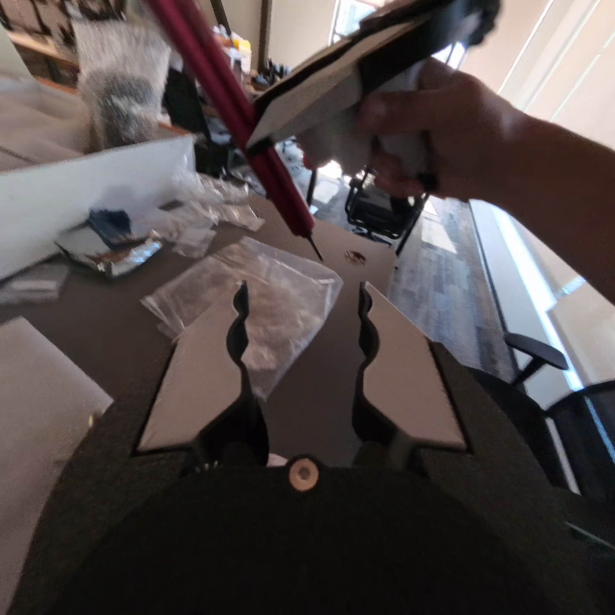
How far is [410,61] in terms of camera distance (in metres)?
0.128

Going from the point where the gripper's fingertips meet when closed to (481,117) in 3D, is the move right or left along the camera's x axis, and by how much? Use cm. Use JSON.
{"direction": "right", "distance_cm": 11.1}

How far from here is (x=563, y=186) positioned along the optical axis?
17.4 centimetres

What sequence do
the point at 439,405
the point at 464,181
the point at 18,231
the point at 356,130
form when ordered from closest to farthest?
the point at 439,405 < the point at 356,130 < the point at 464,181 < the point at 18,231

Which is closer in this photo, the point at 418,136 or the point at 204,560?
the point at 204,560

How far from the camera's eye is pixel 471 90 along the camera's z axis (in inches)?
6.15

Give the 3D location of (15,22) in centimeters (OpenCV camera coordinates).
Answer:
(-555.0, -542.2, 491.0)

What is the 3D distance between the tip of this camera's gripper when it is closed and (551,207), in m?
0.184

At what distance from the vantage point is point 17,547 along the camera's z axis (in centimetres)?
13.8

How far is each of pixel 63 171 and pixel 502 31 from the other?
20.702 ft

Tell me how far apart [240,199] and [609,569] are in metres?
0.838

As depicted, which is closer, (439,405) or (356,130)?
(439,405)

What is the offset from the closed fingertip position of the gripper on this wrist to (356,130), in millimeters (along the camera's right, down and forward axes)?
(29, -91, 1)

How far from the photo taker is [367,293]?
122mm

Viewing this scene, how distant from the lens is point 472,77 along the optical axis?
6.17 inches

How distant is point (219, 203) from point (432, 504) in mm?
459

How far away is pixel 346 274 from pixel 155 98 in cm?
38.3

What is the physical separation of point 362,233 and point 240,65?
3936mm

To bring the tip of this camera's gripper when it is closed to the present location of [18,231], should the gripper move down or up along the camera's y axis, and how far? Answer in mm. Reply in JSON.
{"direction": "up", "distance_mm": 58}

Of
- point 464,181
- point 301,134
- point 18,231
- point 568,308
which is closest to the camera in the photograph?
point 301,134

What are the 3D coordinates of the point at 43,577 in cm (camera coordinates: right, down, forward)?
(-4.3, 4.4, 4.2)

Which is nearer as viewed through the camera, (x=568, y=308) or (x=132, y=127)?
(x=132, y=127)

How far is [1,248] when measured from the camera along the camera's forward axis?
239 millimetres

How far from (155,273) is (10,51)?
476 mm

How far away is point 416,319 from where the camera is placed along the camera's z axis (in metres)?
2.011

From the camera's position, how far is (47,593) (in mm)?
41

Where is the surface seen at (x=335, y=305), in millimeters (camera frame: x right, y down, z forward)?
(36, -2, 327)
